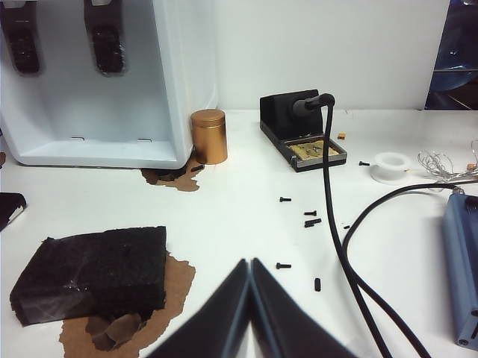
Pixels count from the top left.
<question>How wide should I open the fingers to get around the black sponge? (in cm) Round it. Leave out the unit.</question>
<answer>7</answer>
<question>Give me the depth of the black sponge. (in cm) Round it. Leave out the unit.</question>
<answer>26</answer>
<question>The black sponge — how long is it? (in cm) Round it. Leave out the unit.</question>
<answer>11</answer>
